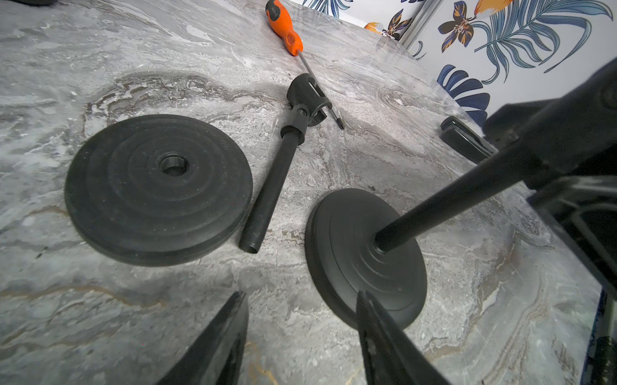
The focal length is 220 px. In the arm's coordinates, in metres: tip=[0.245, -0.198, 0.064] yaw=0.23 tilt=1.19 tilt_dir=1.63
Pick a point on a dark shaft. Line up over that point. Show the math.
Dark shaft: at (513, 163)
Where the gripper would land: (267, 323)
Offset right in the picture ≈ 0.069 m
Offset up in the picture ≈ 0.044 m
Picture right, in the arm's axes = (cos(yaw), sin(yaw)) = (cos(0.23), sin(0.23)) = (0.974, 0.228)
Picture up, in the arm's axes = (-sin(yaw), cos(yaw)) = (-0.228, 0.974)
Move = offset right * picture right + offset up * picture up = 0.069 * (0.974, 0.228) + 0.044 * (-0.228, 0.974) = (0.057, 0.059) m
Goal = tip + move = (0.245, -0.198) + (0.057, 0.059) = (0.302, -0.139) m
Distance to move = sqrt(0.057^2 + 0.059^2) = 0.082 m
Lined up before the move (within 0.02 m)? 0.082 >= 0.02, so no
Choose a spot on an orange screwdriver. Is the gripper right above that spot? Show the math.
Orange screwdriver: at (279, 18)
Where the gripper would land: (267, 323)
Offset right in the picture ≈ -0.033 m, ignoring height (the point only appears right of the landing spot because of the viewpoint)
Offset up in the picture ≈ 0.380 m
Picture right, in the arm's axes = (cos(yaw), sin(yaw)) = (cos(0.23), sin(0.23)) = (0.974, 0.228)
Picture up, in the arm's axes = (-sin(yaw), cos(yaw)) = (-0.228, 0.974)
Move = offset right * picture right + offset up * picture up = -0.033 * (0.974, 0.228) + 0.380 * (-0.228, 0.974) = (-0.119, 0.363) m
Goal = tip + move = (0.245, -0.198) + (-0.119, 0.363) = (0.126, 0.165) m
Distance to move = sqrt((-0.119)^2 + 0.363^2) = 0.382 m
Lined up (within 0.02 m)? 0.382 >= 0.02, so no
